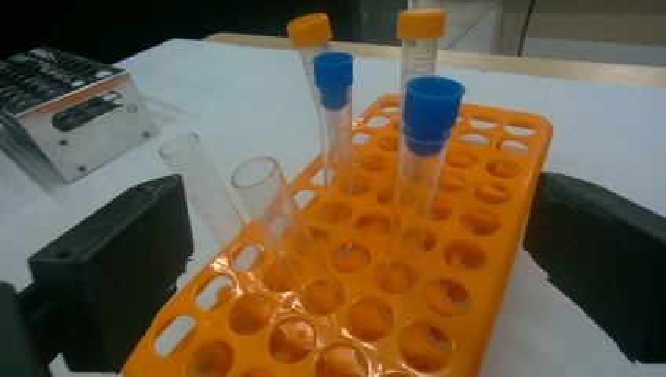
camera range to the blue cap located at 333,66	0.130 m
camera range to the orange-capped tube located at 308,27	0.163 m
camera range to the orange rack located at 415,333	0.127 m
the blue cap located at 333,66 aperture needed	0.014 m
the blue cap located at 333,66 maximum length	0.022 m
